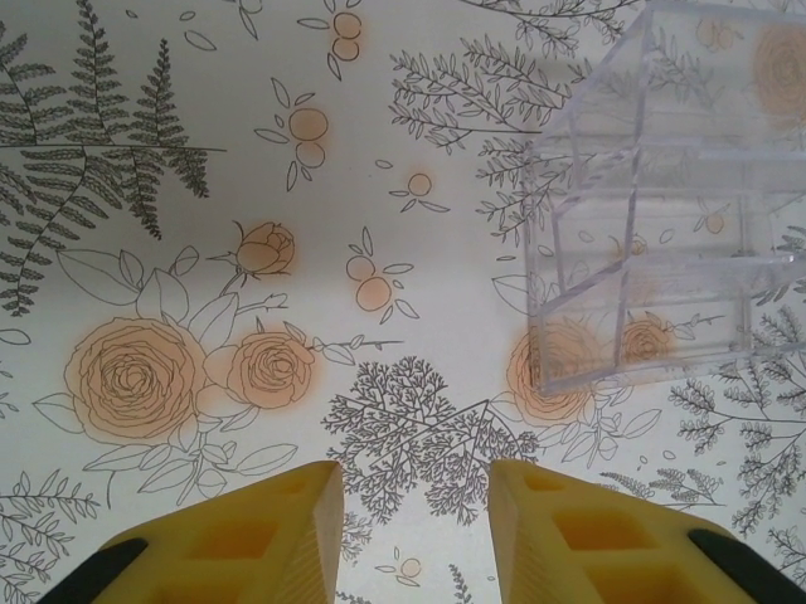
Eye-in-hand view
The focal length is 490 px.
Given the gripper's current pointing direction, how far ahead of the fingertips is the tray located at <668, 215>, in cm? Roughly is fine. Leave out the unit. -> 13
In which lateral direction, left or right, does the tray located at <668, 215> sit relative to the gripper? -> right
